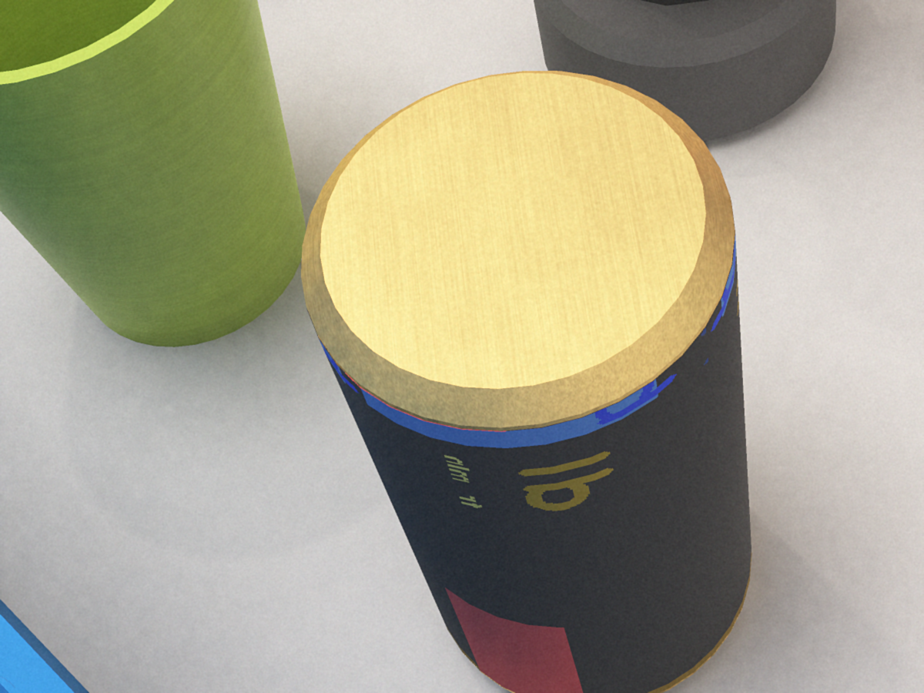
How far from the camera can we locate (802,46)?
390 mm

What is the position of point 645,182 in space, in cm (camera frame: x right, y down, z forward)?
(2.7, -2.4, 25.0)

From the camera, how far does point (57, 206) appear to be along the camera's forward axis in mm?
342

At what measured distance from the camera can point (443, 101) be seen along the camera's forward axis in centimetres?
26.5

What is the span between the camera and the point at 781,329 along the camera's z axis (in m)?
0.375

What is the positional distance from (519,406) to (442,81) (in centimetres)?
21.0

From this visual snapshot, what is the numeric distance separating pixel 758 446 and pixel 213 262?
126 mm

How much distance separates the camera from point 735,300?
0.842ft

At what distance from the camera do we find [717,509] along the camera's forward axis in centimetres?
28.8

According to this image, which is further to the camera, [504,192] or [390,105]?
[390,105]

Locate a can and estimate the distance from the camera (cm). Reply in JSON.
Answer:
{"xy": [547, 372], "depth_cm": 23.5}

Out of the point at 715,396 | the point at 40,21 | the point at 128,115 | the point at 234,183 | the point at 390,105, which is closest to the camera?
the point at 715,396

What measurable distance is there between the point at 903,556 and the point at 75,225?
183 millimetres

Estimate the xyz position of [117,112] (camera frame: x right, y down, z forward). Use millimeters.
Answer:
(-65, -44, 318)

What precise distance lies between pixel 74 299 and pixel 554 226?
0.647 ft

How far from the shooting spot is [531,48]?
43.2cm

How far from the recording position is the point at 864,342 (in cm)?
37.0

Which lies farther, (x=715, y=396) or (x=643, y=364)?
(x=715, y=396)
